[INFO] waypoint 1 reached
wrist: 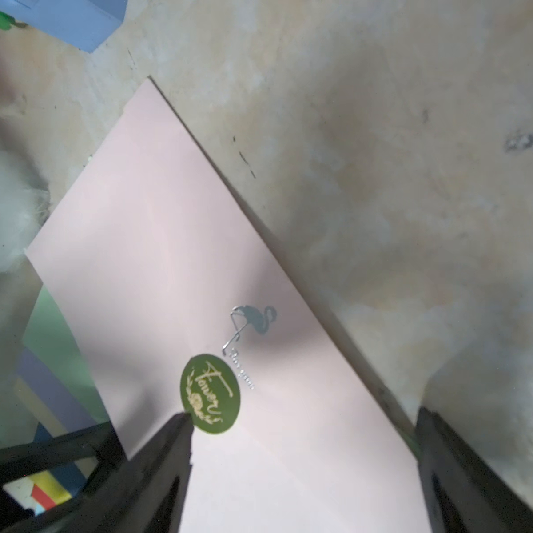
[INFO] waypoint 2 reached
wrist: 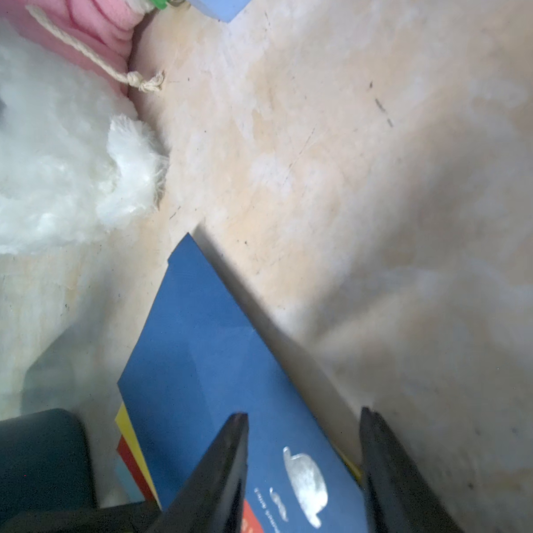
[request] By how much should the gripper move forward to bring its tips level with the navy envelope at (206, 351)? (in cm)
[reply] Approx. 4.5 cm.
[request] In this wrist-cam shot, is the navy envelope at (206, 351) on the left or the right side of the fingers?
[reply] Left.
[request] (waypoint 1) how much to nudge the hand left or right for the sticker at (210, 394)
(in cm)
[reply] Left 3.8 cm.
